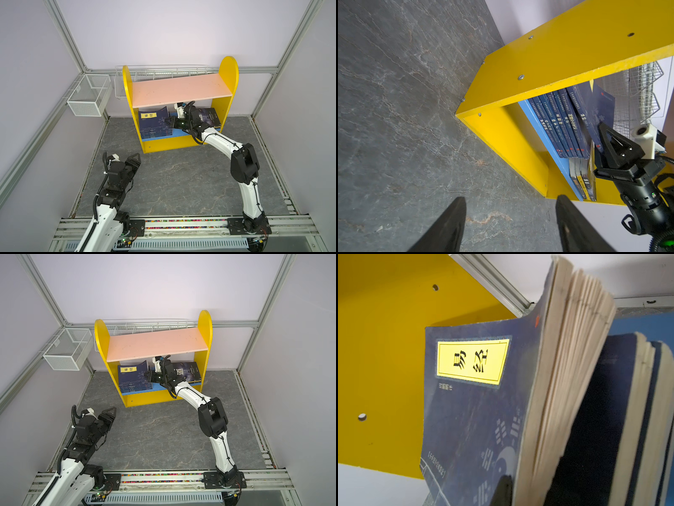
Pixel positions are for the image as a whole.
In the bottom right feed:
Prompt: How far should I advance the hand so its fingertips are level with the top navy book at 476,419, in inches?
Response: about 1.8 inches

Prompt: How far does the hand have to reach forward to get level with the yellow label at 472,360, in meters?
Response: about 0.074 meters

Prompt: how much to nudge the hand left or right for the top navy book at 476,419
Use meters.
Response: left 0.026 meters

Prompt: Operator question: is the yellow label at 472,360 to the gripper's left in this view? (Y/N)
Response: Y

